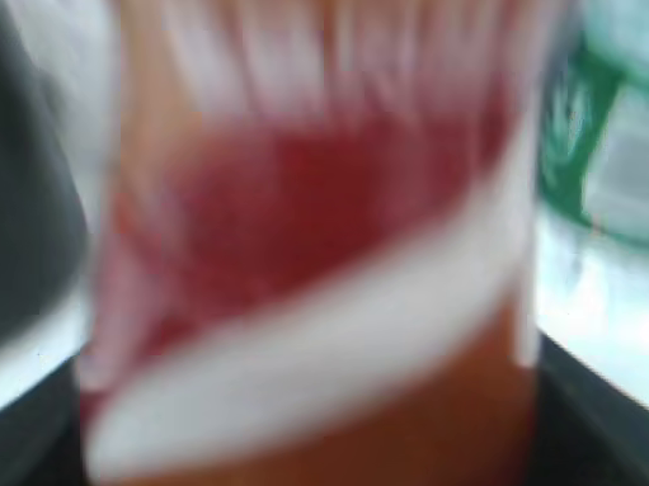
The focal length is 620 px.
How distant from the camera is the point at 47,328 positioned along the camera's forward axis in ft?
0.558

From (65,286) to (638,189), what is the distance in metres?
0.151

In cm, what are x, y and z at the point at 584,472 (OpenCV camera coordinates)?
(3.1, 2.7, 7.5)

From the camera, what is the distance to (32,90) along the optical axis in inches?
6.02

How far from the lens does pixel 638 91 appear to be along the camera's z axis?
0.143 meters

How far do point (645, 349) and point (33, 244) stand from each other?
172mm

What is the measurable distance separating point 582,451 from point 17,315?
136 mm

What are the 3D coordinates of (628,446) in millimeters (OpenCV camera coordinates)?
(36, 24, 75)

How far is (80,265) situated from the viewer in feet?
0.597

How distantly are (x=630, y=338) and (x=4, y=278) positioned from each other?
17.1cm

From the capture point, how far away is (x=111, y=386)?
0.091m

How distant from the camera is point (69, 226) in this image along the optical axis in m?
0.172

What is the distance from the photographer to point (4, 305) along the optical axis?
15.4 centimetres

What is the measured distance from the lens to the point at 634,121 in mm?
146

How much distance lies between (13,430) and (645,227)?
0.143 m

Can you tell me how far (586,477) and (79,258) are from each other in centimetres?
14.8

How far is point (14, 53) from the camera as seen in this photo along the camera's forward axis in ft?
0.471

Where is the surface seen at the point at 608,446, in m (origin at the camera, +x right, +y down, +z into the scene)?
(0.034, 0.024, 0.075)
